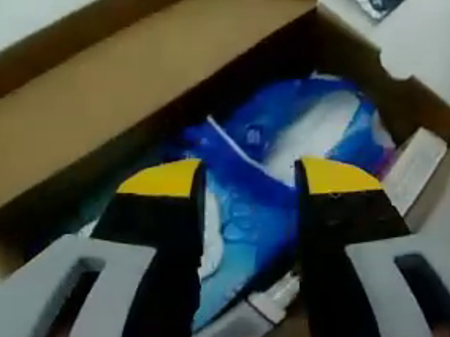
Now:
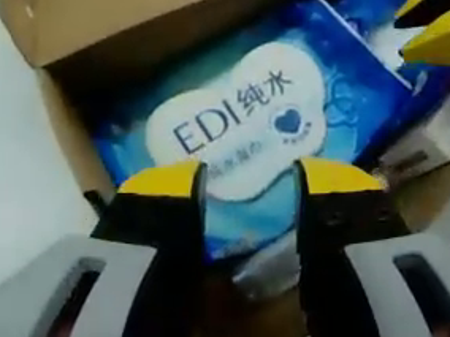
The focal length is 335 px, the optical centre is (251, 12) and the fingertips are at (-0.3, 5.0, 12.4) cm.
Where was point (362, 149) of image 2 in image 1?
[260, 264]
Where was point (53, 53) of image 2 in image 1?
out of view
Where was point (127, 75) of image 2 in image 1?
[59, 198]
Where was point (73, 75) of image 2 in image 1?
[8, 217]
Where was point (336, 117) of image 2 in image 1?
[236, 235]
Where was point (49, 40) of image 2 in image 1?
out of view
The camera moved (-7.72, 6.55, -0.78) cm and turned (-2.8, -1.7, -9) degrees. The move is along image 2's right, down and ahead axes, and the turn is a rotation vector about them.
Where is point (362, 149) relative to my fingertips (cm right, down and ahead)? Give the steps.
In image 1: (260, 264)
Lens distortion: too large to triangulate
Depth ~ 17.8 cm
Right of the camera ~ 6.5 cm
Down from the camera ~ 8.1 cm
Offset = (right, down, depth) - fingertips = (6.5, 8.1, 17.8) - (-0.3, 5.0, 12.4) = (6.8, 3.1, 5.4) cm
Between the fingers? no
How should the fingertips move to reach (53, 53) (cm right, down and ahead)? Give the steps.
In image 1: out of view, so can't triangulate
Depth ~ 13.8 cm
Right of the camera ~ -9.4 cm
Down from the camera ~ 1.9 cm
Offset = (right, down, depth) - fingertips = (-9.4, 1.9, 13.8) - (-0.3, 5.0, 12.4) = (-9.1, -3.1, 1.4) cm
Between the fingers? no
